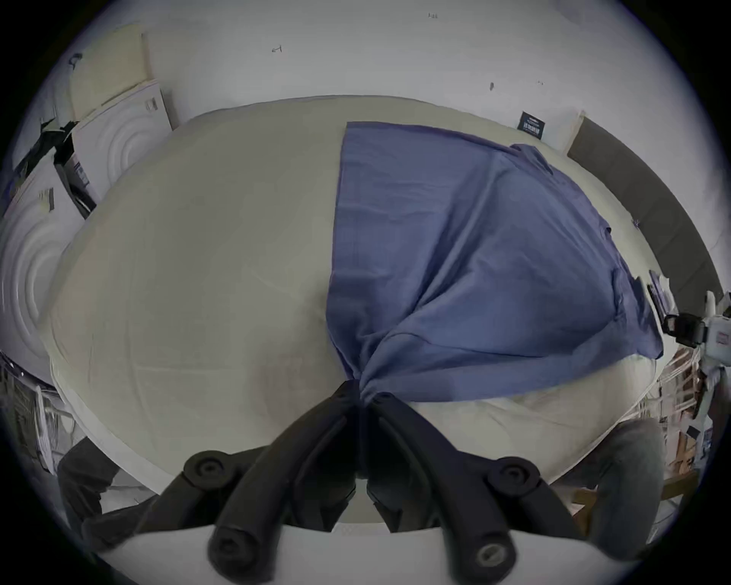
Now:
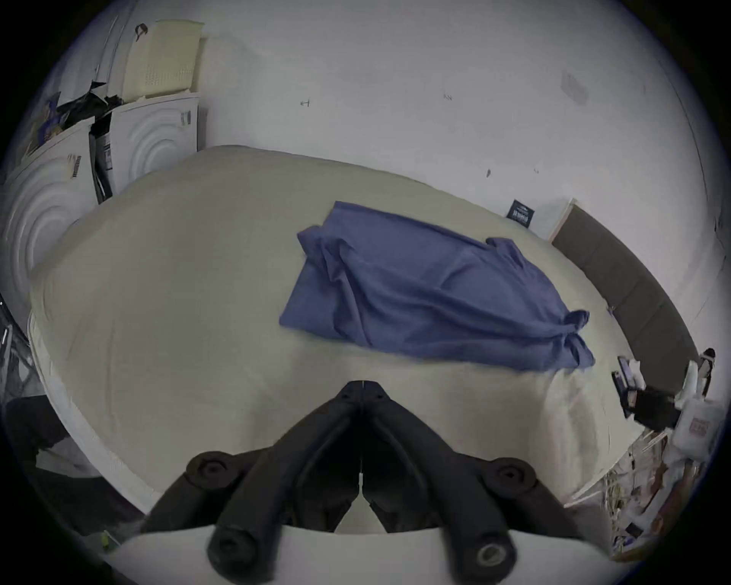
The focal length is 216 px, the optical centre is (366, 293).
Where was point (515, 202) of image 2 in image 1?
[524, 114]
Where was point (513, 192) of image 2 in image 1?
[520, 104]
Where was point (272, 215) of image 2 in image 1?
[281, 149]
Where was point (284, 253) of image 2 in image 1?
[309, 178]
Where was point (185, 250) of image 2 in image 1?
[192, 208]
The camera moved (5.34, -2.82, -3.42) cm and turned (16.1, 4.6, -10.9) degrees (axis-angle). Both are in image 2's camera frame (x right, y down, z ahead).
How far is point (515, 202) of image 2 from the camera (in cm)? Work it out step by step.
In image 1: (524, 114)
Lens distortion: too large to triangulate
Depth by eye ≈ 96.4 cm
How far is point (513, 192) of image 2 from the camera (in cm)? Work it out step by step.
In image 1: (520, 104)
Lens distortion: too large to triangulate
Depth by eye ≈ 93.1 cm
